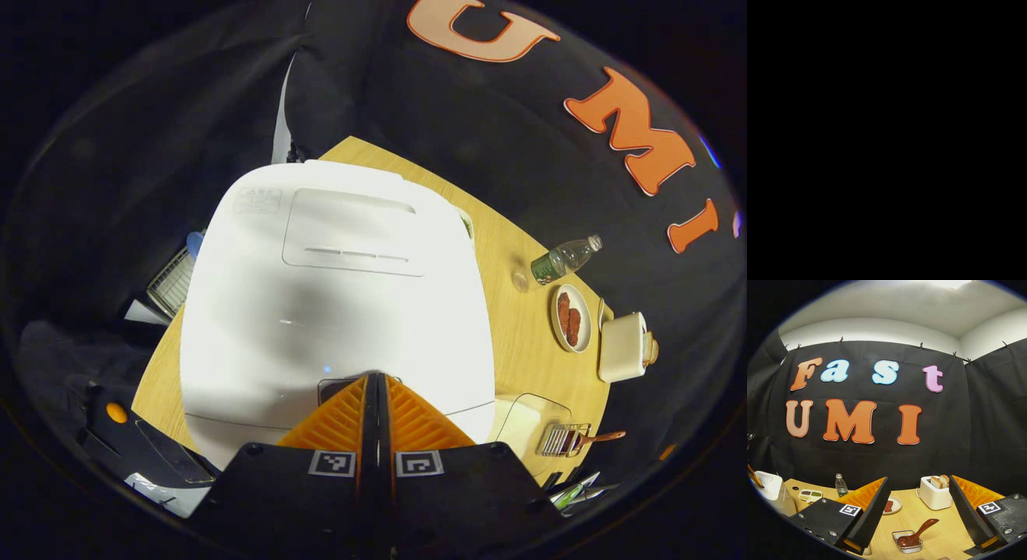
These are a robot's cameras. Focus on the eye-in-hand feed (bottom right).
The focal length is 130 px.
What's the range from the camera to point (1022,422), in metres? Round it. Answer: about 0.41 m
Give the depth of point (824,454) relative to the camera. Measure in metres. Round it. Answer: about 0.80 m
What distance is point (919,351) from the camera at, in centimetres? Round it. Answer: about 99 cm
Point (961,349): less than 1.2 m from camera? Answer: no
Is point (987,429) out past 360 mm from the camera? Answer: yes
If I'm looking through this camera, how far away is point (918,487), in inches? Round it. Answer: about 32 in
